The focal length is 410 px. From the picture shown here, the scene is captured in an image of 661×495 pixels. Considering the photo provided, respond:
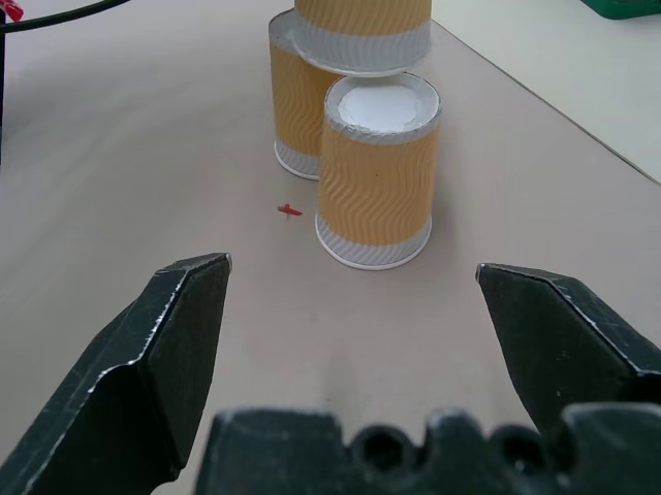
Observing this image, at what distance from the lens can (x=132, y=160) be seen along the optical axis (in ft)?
0.955

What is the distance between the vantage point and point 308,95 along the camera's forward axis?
0.748ft

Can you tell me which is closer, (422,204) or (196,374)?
(196,374)

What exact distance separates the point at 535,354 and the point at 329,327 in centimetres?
13.7

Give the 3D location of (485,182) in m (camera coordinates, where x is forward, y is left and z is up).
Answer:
(0.267, -0.104, 0.041)

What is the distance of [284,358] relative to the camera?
7.82 inches

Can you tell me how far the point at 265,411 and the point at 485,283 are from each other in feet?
0.225

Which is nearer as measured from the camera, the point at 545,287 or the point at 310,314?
the point at 545,287

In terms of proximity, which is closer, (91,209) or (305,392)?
(305,392)

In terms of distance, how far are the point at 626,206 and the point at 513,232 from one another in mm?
76

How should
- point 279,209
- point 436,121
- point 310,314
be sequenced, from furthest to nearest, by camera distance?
point 279,209
point 310,314
point 436,121

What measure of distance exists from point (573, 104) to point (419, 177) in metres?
0.211

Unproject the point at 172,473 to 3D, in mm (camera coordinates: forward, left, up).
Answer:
(69, 26, -39)

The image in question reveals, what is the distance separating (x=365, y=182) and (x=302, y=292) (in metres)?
0.073

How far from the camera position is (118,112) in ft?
1.072

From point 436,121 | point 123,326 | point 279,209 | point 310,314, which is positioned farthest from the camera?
point 279,209

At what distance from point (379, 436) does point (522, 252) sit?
0.202 meters

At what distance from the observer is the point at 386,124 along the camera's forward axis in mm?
175

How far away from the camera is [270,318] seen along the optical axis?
0.213 m

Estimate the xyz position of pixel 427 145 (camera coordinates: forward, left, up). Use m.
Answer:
(0.178, -0.044, 0.043)

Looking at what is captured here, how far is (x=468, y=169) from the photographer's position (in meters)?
0.275

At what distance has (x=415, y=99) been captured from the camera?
18.3 cm

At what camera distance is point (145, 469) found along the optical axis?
64 mm
